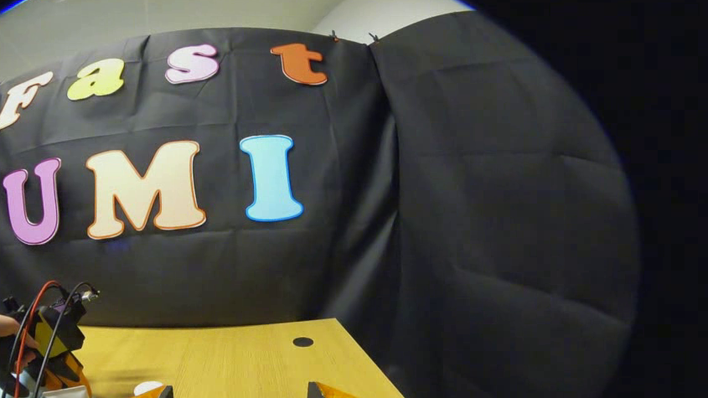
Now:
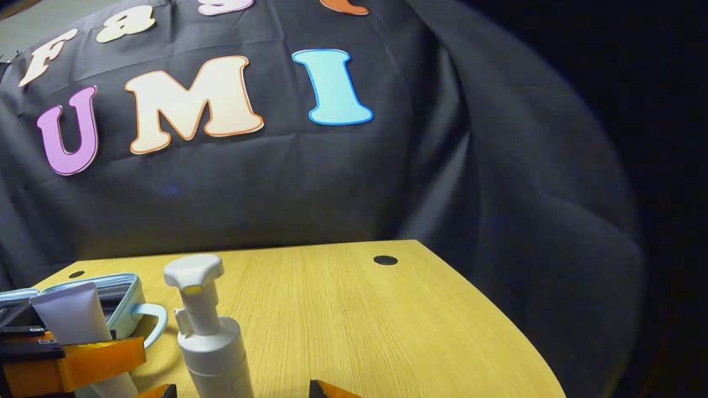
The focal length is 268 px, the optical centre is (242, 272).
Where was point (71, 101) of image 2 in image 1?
[36, 170]
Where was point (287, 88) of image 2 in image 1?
[231, 180]
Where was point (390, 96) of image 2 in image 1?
[323, 186]
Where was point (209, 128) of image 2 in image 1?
[157, 221]
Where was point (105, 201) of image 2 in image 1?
[64, 275]
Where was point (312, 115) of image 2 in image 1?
[249, 211]
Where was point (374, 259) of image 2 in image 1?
[293, 341]
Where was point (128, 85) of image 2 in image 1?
[89, 162]
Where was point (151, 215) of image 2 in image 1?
[104, 293]
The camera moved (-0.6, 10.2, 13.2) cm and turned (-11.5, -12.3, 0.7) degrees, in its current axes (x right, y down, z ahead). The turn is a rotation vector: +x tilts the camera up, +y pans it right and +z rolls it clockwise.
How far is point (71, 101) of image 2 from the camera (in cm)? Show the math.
Match in image 1: (36, 170)
Lens distortion: too large to triangulate
Depth by eye ~ 56.9 cm
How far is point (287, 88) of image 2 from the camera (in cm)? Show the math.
Match in image 1: (231, 180)
Lens distortion: too large to triangulate
Depth by eye ~ 53.8 cm
